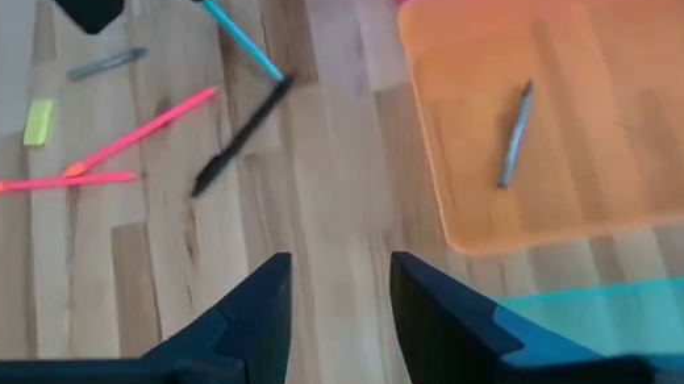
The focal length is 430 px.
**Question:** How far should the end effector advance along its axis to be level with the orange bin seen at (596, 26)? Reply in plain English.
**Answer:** In the pointing direction, the distance still to close between the jaws and the orange bin is 268 millimetres.

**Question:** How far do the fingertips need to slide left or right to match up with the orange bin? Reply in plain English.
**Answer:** The left-right offset of the orange bin with respect to the end effector is 220 millimetres to the right.

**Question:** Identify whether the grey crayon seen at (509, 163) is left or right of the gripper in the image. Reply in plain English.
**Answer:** Relative to the end effector, the grey crayon seen at (509, 163) falls on the right.

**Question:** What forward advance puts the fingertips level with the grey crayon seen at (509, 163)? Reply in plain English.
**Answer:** The forward distance from the fingertips along the gripper's axis to the grey crayon seen at (509, 163) is 223 millimetres.

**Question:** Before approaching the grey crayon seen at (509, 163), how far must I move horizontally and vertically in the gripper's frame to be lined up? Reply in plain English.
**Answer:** In the gripper frame, pointing the fingers straight at the grey crayon seen at (509, 163) calls for a shift of 147 millimetres to the right and 36 millimetres down.

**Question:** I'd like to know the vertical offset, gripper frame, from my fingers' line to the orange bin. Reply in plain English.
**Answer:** The TCP, moving up or down in the tool frame to center on the orange bin, needs to go 65 millimetres up.

